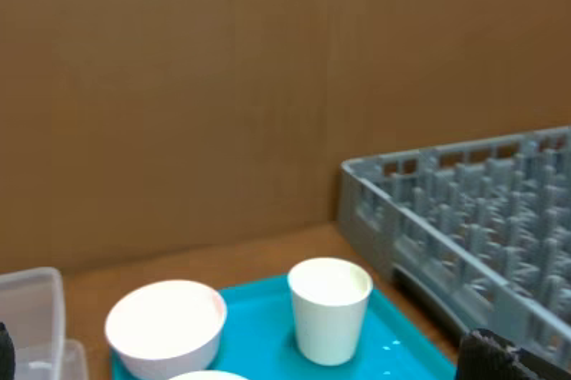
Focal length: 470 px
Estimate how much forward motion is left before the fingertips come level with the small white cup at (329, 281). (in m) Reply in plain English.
The forward offset of the small white cup at (329, 281) from the gripper's fingertips along the gripper's pointing direction is 0.306 m.
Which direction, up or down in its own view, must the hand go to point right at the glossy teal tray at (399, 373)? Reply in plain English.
In the wrist camera image, pointing straight at the glossy teal tray at (399, 373) requires the gripper to move down.
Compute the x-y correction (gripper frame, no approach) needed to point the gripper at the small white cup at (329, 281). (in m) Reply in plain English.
The in-plane displacement from the gripper axis to the small white cup at (329, 281) amounts to 0.093 m to the right and 0.223 m down.
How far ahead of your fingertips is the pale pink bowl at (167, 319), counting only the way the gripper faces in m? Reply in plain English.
Projected onto the approach axis, the distance from the fingertips to the pale pink bowl at (167, 319) comes to 0.322 m.
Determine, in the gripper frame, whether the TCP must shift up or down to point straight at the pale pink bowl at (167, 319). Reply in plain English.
In the gripper's own frame, the vertical direction toward the pale pink bowl at (167, 319) is down.
